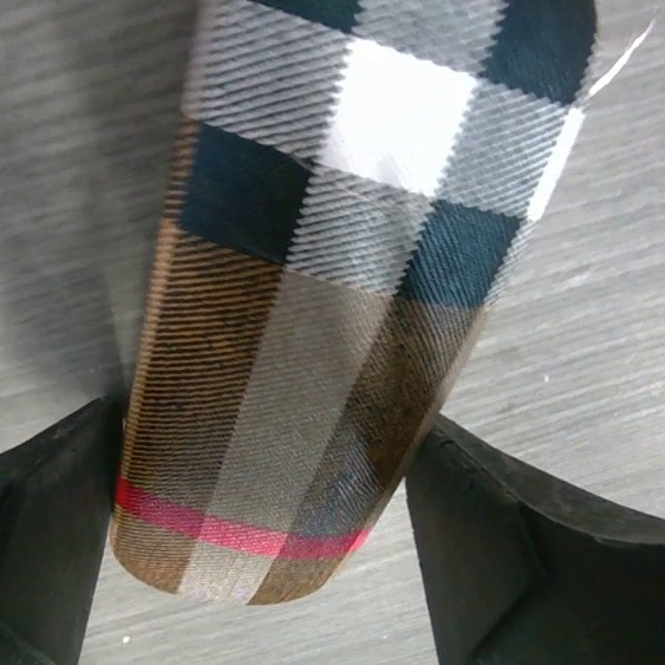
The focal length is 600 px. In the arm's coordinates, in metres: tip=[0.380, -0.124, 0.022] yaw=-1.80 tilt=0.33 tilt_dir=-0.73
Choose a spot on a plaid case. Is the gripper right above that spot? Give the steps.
Plaid case: at (384, 111)
Spot straight below the gripper: (258, 408)
Offset right in the picture: about 0.014 m
Offset up in the picture: about 0.077 m
Picture right, in the arm's axes = (cos(yaw), sin(yaw)) = (cos(-1.80), sin(-1.80)) = (-0.227, -0.974)
Picture up, in the arm's axes = (-sin(yaw), cos(yaw)) = (0.974, -0.227)
Move = offset right * picture right + offset up * picture up = 0.014 * (-0.227, -0.974) + 0.077 * (0.974, -0.227) = (0.072, -0.031) m
Target = tip + move = (0.380, -0.124) + (0.072, -0.031) = (0.452, -0.155) m
Length of the move = sqrt(0.072^2 + (-0.031)^2) = 0.078 m
Lined up (within 0.02 m)? 0.078 >= 0.02, so no
